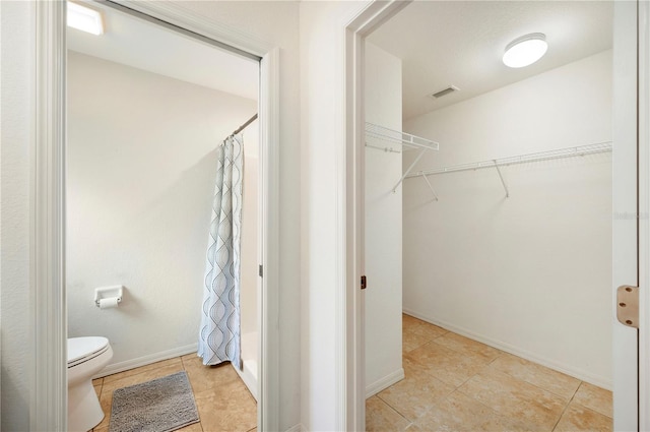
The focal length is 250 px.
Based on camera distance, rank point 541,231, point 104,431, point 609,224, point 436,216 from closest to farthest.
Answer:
point 104,431 → point 609,224 → point 541,231 → point 436,216

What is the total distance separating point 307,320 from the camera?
1.34 metres

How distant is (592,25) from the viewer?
1604mm

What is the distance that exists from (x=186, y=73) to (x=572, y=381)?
3.95m

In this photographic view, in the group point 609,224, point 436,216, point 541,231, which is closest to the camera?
point 609,224

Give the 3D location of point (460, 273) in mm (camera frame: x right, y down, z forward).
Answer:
(1438, 614, 2688)

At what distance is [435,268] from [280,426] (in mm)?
2234

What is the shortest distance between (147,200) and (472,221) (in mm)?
3054

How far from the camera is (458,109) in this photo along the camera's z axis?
2703 millimetres

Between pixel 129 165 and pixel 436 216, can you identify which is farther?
pixel 436 216

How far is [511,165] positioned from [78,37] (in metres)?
3.51

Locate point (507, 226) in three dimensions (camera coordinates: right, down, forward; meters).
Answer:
(1.70, 0.09, 2.36)

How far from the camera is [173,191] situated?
2252mm

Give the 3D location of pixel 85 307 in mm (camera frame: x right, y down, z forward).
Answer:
(-1809, 691, 1916)

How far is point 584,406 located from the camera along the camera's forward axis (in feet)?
5.49

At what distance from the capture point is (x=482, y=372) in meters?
2.02

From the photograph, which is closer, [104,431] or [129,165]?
[104,431]

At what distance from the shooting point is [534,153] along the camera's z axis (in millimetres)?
2162

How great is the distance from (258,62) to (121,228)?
1733 millimetres

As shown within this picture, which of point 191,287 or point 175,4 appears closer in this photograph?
point 175,4

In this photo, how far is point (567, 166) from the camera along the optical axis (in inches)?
79.7

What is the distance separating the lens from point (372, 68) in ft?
6.02

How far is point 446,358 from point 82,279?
118 inches
